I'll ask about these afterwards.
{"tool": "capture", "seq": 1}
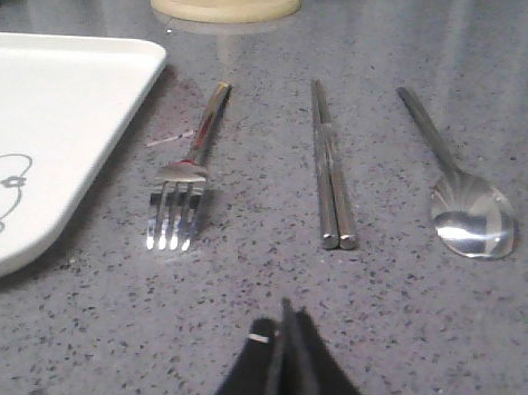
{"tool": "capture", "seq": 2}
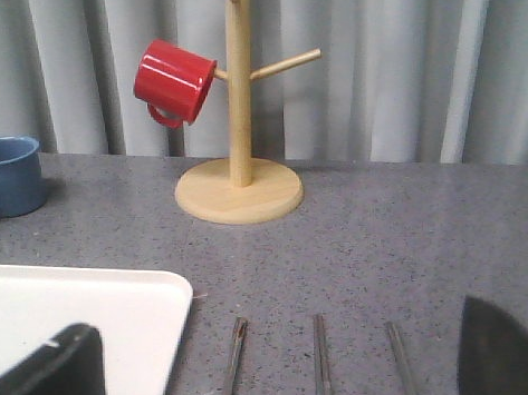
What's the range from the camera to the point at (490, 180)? Approximately 26.7 in
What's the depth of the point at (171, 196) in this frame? Approximately 25.3 in
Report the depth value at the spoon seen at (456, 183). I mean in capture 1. Approximately 10.8 in
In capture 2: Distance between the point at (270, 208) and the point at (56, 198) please Approximately 9.8 in
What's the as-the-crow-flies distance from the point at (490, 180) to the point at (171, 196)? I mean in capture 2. Approximately 15.3 in
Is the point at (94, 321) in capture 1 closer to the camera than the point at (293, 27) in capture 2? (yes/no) Yes
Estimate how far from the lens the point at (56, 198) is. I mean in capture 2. Approximately 25.1 in
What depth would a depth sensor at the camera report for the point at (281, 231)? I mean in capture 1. Approximately 9.5 in
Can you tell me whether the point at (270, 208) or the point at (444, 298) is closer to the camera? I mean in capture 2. The point at (444, 298)
